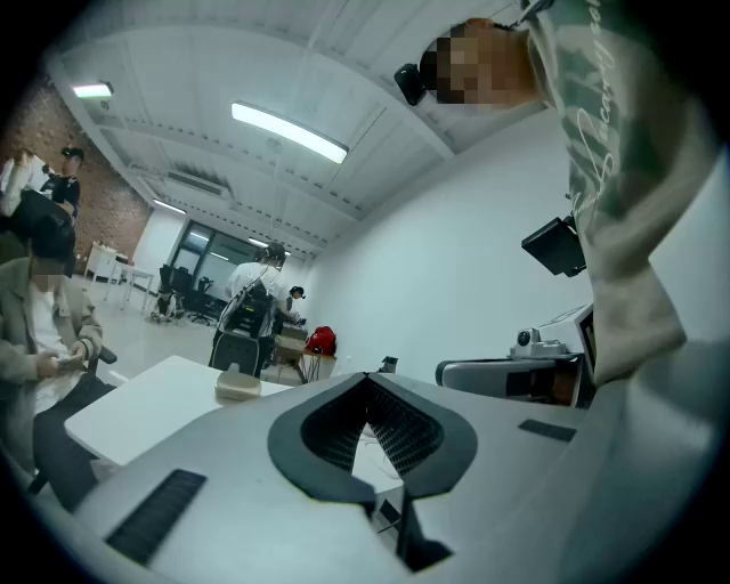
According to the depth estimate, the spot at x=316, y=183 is 2.30 m from the camera.
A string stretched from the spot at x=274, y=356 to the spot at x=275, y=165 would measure 3.23 m.
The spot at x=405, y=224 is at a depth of 1.63 m.
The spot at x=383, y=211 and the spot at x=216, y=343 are 2.32 m apart.
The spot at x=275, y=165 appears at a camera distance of 2.02 m.
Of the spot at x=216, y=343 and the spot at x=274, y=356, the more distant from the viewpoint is the spot at x=274, y=356.
